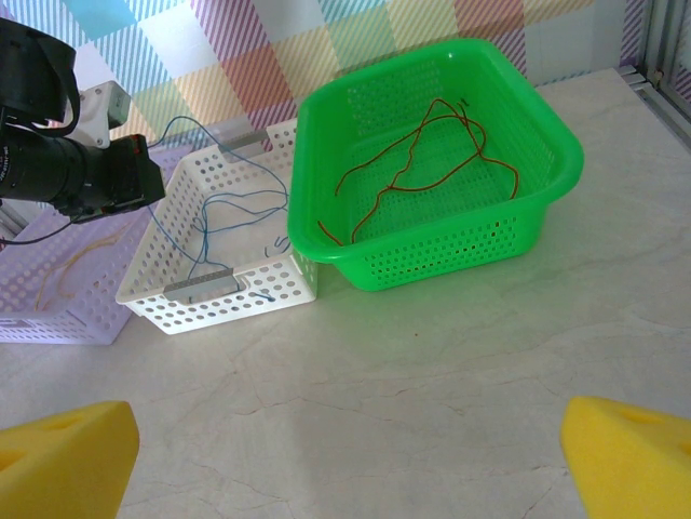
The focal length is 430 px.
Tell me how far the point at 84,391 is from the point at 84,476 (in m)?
0.491

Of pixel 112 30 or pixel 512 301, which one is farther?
pixel 112 30

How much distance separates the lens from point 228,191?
0.677m

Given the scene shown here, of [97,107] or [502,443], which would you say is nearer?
[502,443]

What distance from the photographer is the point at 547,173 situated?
1.270 ft

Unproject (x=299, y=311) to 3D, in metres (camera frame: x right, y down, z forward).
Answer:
(-0.044, 0.055, 0.461)

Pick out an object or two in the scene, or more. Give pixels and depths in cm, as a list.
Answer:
- green basket (551, 142): 37.3 cm

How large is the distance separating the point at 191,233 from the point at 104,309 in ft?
0.520

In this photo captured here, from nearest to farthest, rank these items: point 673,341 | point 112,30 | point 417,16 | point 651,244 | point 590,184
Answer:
point 673,341 → point 651,244 → point 590,184 → point 417,16 → point 112,30

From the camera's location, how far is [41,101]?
0.313 meters

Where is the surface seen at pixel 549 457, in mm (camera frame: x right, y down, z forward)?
(144, 135, 290)

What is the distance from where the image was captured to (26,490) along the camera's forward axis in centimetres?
6.4

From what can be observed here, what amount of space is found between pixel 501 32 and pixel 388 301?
0.435 m

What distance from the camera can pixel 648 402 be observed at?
0.960 ft

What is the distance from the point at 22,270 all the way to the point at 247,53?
48.3 cm

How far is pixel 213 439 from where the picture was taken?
1.273 feet

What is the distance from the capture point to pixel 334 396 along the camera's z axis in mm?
377

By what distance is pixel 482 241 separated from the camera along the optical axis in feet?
1.243
